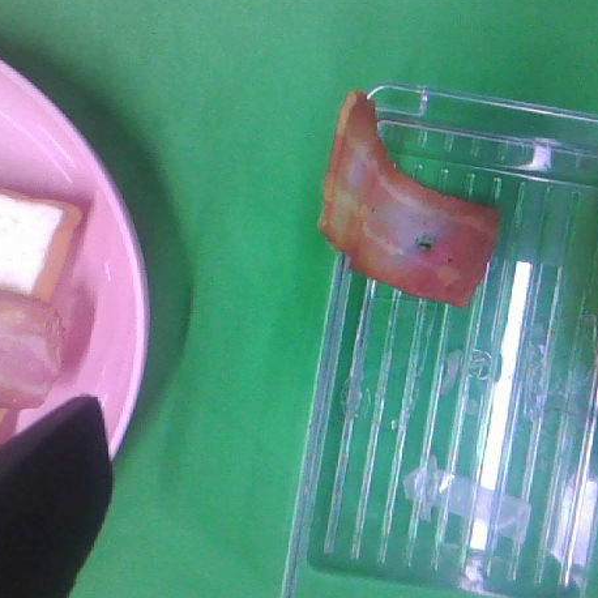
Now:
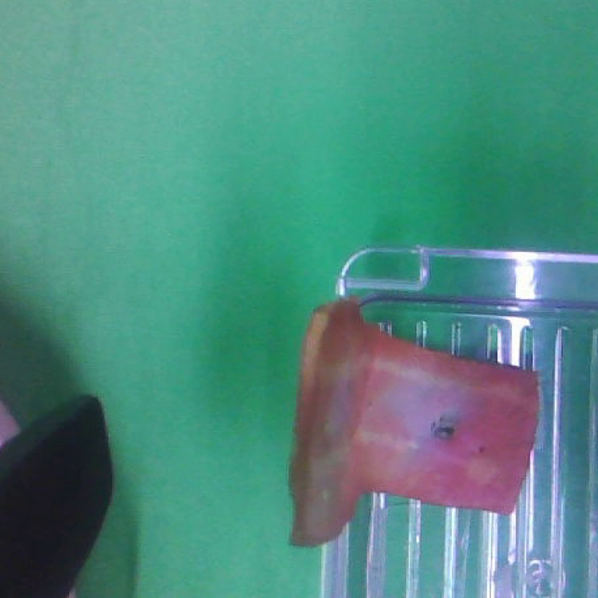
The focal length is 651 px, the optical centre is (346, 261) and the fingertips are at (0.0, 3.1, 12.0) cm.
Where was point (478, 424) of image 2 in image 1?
[449, 243]
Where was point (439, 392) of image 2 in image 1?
[424, 217]
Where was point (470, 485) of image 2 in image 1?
[438, 283]
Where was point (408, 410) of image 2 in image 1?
[399, 227]
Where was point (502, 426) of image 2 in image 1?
[466, 245]
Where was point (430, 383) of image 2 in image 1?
[418, 209]
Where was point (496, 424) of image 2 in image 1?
[463, 244]
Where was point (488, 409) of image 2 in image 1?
[459, 233]
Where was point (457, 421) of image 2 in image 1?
[434, 239]
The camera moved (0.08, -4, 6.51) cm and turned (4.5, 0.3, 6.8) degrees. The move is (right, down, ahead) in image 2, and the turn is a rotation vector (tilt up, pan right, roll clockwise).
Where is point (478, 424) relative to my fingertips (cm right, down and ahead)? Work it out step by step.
Same point in image 1: (449, 243)
Lens distortion: small
With the camera's turn undone = (449, 243) rotated by (-4.5, -0.3, -6.8) degrees = (446, 282)
Parallax in y = 282 − 424 = -142 px
Pixels from centre = 282 − 261 = 21 px
Depth = (focal length × move down − pixels from centre × move ahead) / parallax = (651 × (-4) − 21 × 6.51) / (-142) = (-2604 − 136.71) / (-142) = -2740.71 / (-142) = 19.3 cm
Right of the camera = (x − centre x) × depth / focal length = (478 − 346) × 19.3 / 651 = 3.9 cm
Down from the camera = (y − centre y) × depth / focal length = (424 − 261) × 19.3 / 651 = 4.8 cm
From the fingertips = (right, down, depth) − fingertips = (3.9, 4.8, 19.3) − (0.0, 3.1, 12.0) = (3.9, 1.7, 7.3) cm
Between the fingers? no
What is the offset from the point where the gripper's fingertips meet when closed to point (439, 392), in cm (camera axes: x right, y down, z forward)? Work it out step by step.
Same point in image 1: (424, 217)
Lens distortion: small
With the camera's turn undone = (424, 217) rotated by (-4.5, -0.3, -6.8) degrees = (418, 259)
Parallax in y = 259 − 392 = -133 px
Pixels from centre = 259 − 261 = -2 px
Depth = (focal length × move down − pixels from centre × move ahead) / parallax = (651 × (-4) − (-2) × 6.51) / (-133) = (-2604 − (-13.02)) / (-133) = -2590.98 / (-133) = 19.5 cm
Right of the camera = (x − centre x) × depth / focal length = (439 − 346) × 19.5 / 651 = 2.8 cm
Down from the camera = (y − centre y) × depth / focal length = (392 − 261) × 19.5 / 651 = 3.9 cm
From the fingertips = (right, down, depth) − fingertips = (2.8, 3.9, 19.5) − (0.0, 3.1, 12.0) = (2.8, 0.8, 7.5) cm
Between the fingers? no
